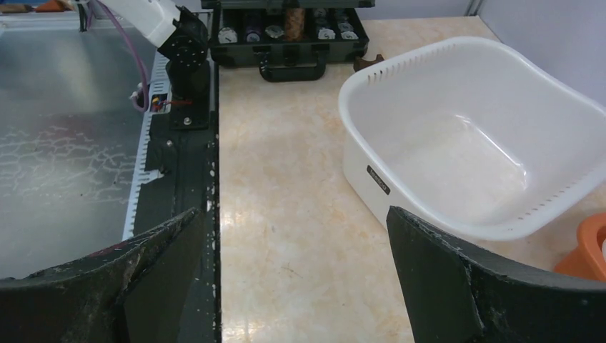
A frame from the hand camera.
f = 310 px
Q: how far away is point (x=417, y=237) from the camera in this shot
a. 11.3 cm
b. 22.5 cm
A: a.
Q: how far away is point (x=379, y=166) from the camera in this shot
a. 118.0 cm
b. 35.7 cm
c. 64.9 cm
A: b.
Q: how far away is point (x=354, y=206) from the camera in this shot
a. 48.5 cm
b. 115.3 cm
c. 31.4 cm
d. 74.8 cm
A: a.
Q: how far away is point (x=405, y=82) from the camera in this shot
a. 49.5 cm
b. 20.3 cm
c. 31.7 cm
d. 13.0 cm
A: a.
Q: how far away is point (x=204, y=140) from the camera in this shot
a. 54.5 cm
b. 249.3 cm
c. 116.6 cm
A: a.
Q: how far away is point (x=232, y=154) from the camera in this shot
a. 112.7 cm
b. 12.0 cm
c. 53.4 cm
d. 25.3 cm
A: c.
